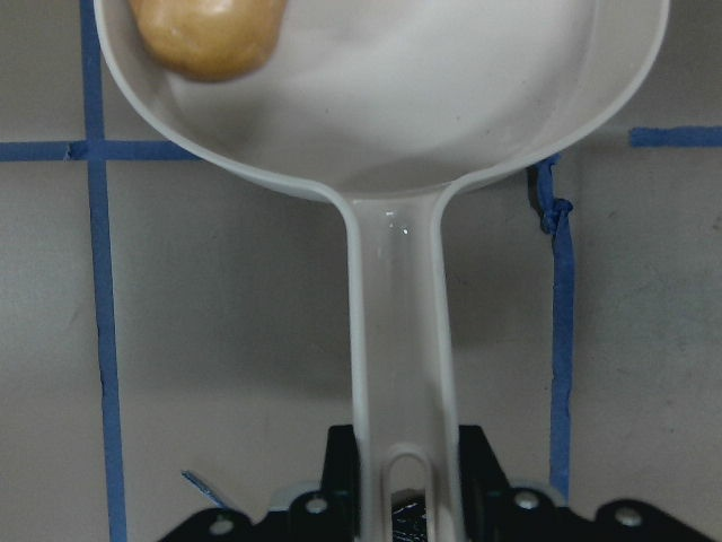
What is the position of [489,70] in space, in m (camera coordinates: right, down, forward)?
(0.053, -0.085, 0.221)

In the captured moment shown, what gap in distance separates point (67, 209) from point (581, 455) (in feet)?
0.975

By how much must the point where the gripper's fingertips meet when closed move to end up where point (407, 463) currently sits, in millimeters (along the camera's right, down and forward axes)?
(10, 42, 114)

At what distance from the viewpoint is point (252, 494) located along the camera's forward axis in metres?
0.282

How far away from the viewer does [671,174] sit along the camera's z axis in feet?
0.838

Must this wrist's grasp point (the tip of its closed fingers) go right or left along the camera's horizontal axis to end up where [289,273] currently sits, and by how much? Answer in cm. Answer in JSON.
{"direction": "left", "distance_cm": 5.1}

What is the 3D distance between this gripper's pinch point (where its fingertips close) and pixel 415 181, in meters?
0.111

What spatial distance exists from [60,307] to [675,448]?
1.081ft

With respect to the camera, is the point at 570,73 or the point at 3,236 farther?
the point at 3,236

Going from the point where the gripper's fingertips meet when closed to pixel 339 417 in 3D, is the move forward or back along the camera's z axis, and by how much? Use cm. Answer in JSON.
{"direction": "forward", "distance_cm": 11.5}

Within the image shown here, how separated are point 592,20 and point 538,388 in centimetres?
17.1

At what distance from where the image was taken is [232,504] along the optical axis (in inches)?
11.13

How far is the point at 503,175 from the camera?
175mm

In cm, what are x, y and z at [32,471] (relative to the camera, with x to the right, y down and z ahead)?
(-18.4, 11.0, 28.9)

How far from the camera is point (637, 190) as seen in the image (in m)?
0.257

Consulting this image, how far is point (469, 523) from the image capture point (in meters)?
0.135

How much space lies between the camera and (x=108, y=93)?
0.269m

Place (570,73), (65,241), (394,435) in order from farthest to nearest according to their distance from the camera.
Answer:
(65,241) → (570,73) → (394,435)

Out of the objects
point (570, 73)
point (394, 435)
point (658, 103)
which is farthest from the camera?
point (658, 103)

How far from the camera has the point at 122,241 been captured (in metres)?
0.275

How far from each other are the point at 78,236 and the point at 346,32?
6.85 inches

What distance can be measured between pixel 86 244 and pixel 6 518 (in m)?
0.163

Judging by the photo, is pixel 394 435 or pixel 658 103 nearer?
pixel 394 435

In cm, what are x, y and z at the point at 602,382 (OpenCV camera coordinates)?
(12.1, 5.5, 26.6)

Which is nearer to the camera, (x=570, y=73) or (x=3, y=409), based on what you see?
(x=570, y=73)

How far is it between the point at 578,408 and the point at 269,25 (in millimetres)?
233

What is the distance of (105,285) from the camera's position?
0.910ft
